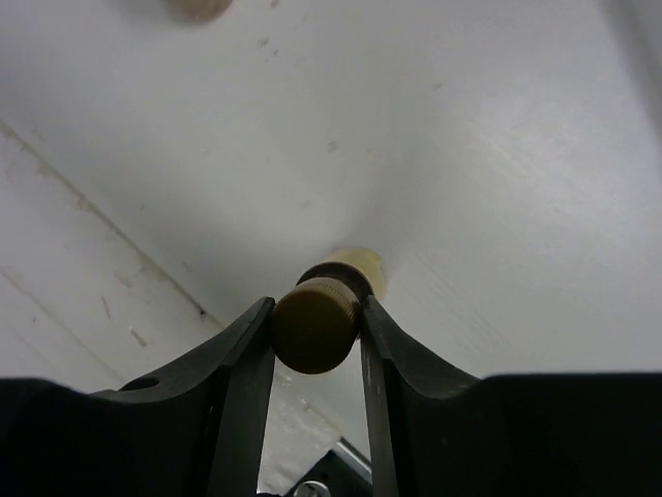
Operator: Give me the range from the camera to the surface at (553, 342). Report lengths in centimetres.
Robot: 29.1 cm.
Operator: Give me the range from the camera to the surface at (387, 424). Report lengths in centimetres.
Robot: 7.4 cm or so.
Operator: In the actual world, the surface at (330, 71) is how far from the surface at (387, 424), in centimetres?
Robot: 26.6 cm or so.
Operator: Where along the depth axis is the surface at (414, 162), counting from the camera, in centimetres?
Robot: Roughly 28.8 cm.
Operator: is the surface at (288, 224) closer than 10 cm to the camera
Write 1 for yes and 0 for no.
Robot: 0
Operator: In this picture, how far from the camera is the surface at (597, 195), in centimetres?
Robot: Looks like 27.6 cm.
